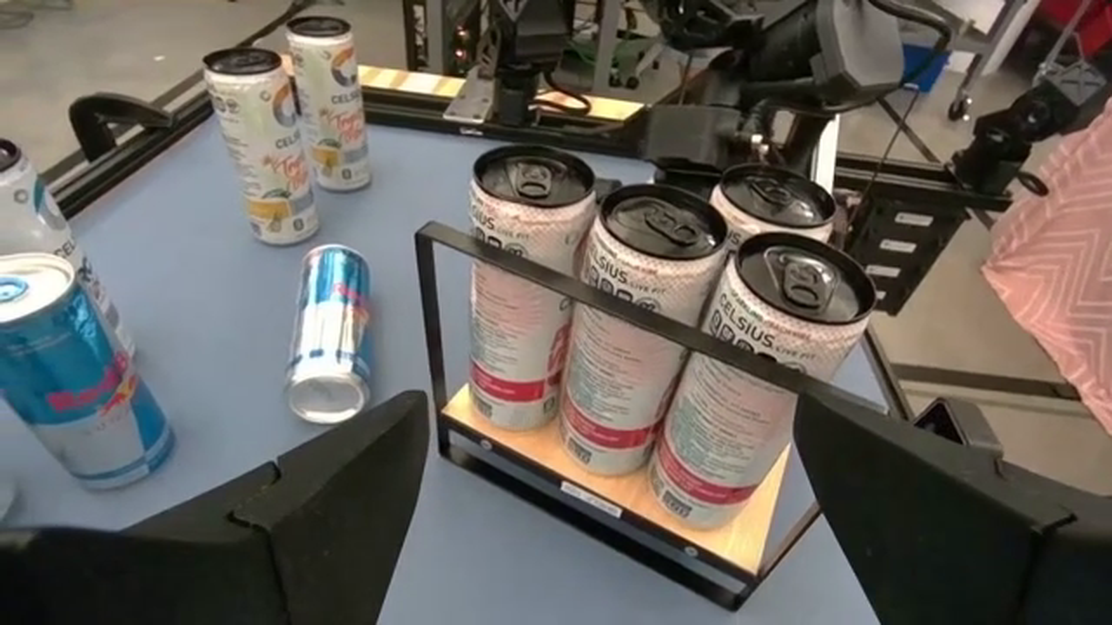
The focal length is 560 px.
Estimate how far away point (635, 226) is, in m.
0.227
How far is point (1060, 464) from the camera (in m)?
1.578
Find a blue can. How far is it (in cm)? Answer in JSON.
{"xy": [330, 353], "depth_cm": 35.6}
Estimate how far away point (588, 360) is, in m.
0.262
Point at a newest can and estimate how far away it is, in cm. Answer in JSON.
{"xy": [245, 77], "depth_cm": 40.1}
